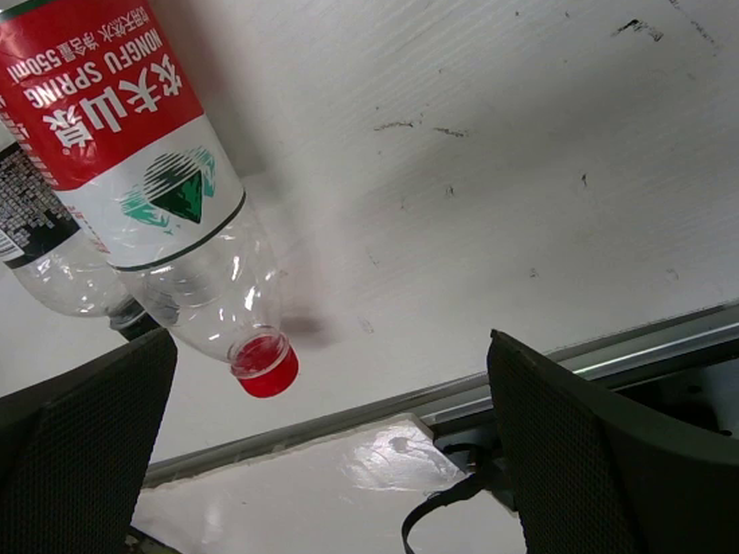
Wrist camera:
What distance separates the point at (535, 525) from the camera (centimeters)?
11.1
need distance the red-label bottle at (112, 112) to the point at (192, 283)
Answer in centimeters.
7.1
